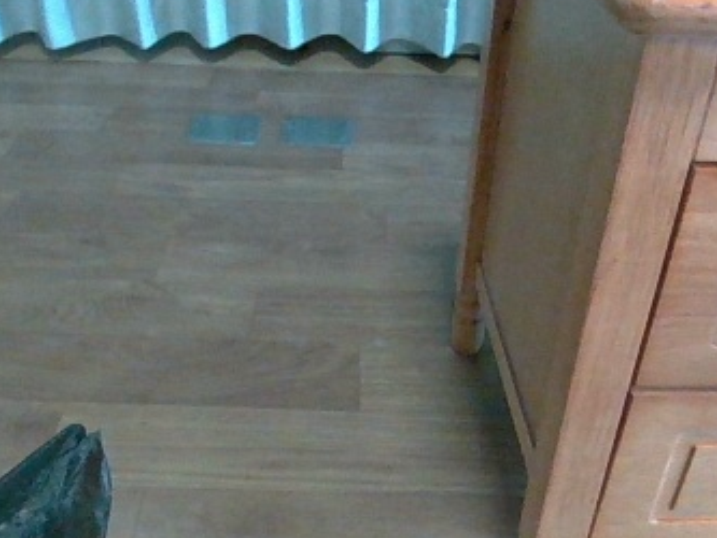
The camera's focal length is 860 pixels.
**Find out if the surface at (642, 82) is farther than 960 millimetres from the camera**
No

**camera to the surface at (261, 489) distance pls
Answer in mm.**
803 millimetres

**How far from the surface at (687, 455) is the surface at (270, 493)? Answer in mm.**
394 millimetres

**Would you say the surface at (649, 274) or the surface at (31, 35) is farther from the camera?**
The surface at (31, 35)

